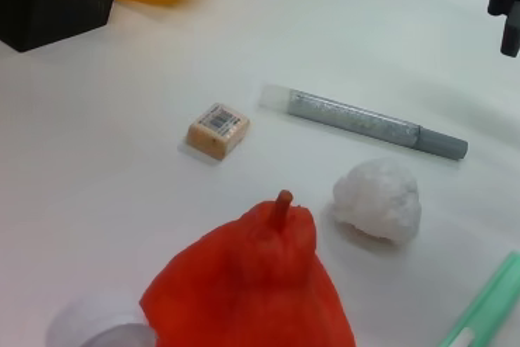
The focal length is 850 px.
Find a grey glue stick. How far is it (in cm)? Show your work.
Position in the image: (364, 122)
Opposite edges: (262, 94), (467, 151)
Span in the image = √((467 − 262)² + (151 − 94)²) = 213 px
True span ≈ 12.8 cm
Depth = focal length × true span / span in the image = 850 × 12.8 / 213 = 51.1 cm
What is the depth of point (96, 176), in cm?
40.0
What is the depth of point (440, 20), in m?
0.728
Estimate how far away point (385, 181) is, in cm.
41.3
